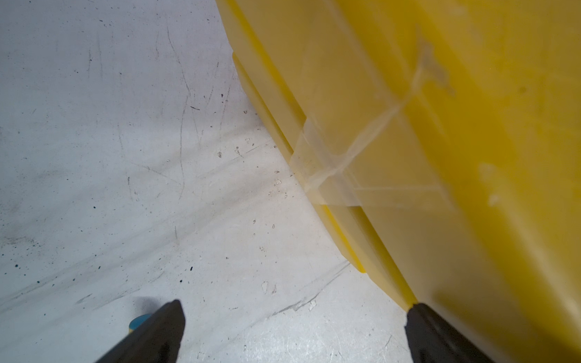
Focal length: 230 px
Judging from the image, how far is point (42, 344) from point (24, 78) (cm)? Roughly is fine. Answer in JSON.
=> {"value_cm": 25}
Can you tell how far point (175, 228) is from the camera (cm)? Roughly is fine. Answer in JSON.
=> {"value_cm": 25}
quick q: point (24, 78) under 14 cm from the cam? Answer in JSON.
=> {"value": false}
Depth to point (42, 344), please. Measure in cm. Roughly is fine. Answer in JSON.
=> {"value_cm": 24}
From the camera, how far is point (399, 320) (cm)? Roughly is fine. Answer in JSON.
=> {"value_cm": 26}
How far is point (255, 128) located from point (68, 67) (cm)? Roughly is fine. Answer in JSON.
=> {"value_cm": 20}
